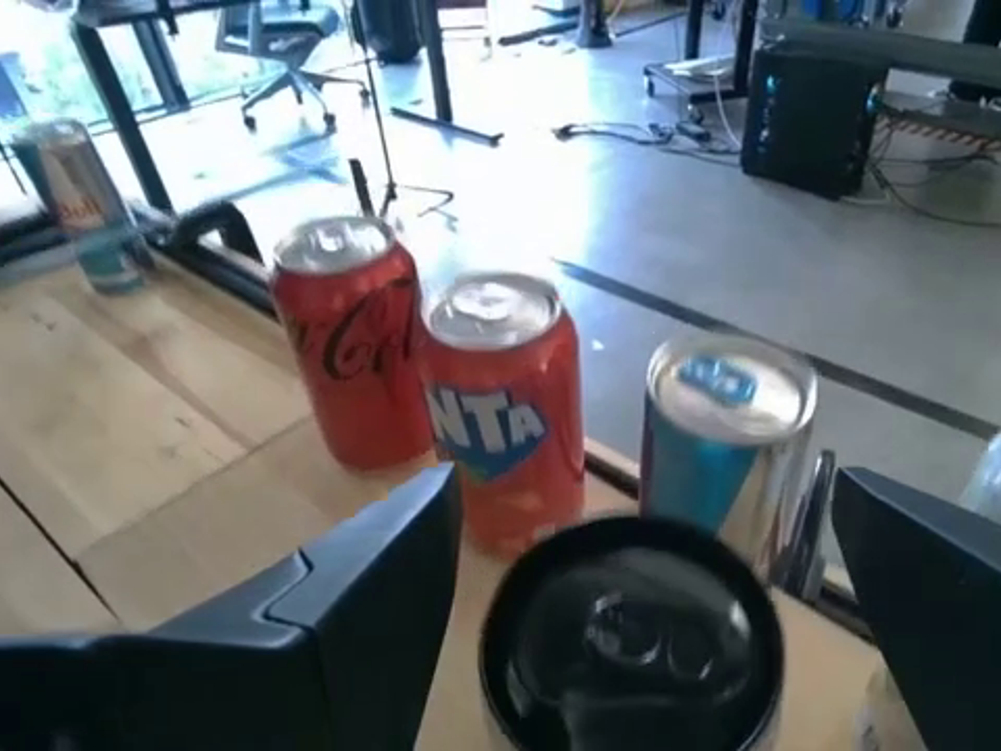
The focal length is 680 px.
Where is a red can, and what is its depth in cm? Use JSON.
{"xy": [345, 270], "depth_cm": 28.9}
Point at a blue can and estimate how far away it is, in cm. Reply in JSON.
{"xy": [53, 147], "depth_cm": 50.9}
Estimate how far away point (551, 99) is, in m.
3.668
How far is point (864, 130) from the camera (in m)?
2.577
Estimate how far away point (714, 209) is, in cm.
262.6
